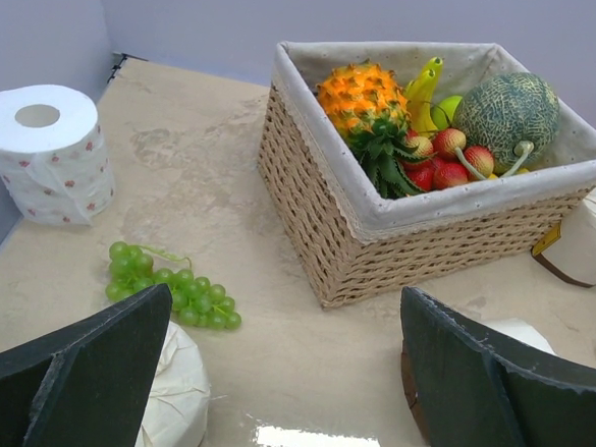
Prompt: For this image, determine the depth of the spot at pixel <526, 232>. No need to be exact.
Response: Approx. 20 inches

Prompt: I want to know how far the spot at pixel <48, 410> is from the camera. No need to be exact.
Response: Approx. 3 inches

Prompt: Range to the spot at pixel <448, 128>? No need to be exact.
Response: Approx. 19 inches

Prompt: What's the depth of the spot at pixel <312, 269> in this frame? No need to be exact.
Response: Approx. 18 inches

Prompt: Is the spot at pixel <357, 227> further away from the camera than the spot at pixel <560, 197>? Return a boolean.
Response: False

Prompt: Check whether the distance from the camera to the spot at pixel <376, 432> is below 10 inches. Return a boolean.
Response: False

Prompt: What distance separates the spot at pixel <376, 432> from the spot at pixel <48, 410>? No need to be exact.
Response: Approx. 15 inches

